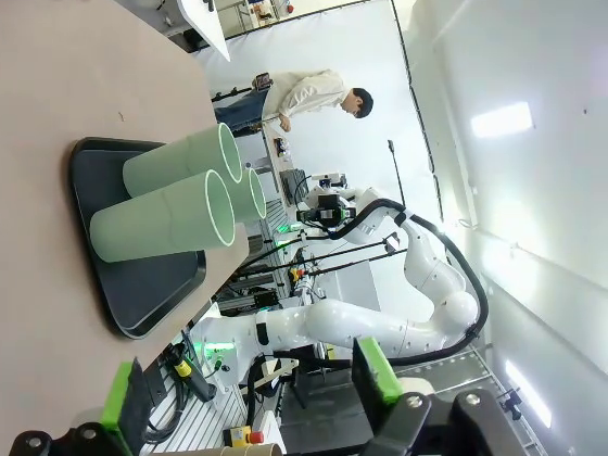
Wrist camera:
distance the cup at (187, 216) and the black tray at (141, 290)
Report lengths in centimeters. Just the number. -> 18.4
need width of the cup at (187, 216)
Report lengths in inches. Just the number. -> 2.7
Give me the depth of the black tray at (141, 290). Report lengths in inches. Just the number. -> 20.4
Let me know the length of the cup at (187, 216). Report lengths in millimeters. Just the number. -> 168
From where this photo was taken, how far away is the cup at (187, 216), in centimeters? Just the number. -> 39.3
